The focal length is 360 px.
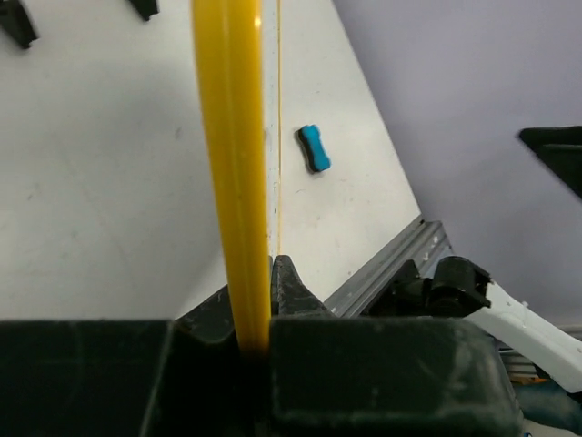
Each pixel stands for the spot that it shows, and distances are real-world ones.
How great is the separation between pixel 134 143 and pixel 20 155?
0.100m

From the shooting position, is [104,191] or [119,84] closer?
[104,191]

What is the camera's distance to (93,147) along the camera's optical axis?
1.100 feet

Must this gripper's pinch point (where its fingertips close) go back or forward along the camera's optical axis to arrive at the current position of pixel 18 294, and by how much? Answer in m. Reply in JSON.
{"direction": "forward", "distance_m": 0.121}

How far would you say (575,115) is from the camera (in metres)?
0.608

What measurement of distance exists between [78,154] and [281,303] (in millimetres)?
310

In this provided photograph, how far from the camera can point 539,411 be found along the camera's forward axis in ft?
4.927

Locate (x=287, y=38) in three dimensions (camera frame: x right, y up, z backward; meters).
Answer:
(0.006, 0.307, -0.596)

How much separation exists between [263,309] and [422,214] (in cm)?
84.5

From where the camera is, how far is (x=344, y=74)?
697 mm

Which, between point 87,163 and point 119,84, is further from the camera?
point 119,84

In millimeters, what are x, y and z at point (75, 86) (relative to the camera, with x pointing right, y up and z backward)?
(-199, 129, -338)

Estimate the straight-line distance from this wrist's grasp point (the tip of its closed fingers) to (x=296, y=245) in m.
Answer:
0.343

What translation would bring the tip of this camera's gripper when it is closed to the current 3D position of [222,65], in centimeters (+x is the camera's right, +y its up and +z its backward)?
(-0.2, 3.6, 10.6)

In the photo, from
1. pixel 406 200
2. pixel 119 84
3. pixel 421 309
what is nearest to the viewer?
pixel 119 84

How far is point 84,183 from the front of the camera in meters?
0.322

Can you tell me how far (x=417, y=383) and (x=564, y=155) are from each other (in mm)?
390

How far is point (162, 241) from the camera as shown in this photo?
0.360 m

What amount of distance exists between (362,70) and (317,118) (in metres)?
0.290

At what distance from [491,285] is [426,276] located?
199mm

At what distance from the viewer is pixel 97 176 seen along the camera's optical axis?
1.089 feet

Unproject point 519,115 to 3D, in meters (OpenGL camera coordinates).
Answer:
(0.439, 0.199, -0.657)

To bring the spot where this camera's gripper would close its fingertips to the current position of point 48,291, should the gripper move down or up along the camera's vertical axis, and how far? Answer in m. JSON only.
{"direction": "down", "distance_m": 0.039}

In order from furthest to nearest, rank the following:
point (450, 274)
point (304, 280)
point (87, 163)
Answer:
point (450, 274)
point (304, 280)
point (87, 163)

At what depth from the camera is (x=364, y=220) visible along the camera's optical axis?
2.035ft

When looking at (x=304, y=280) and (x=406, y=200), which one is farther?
(x=406, y=200)

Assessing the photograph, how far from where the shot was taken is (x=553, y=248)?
0.701 metres
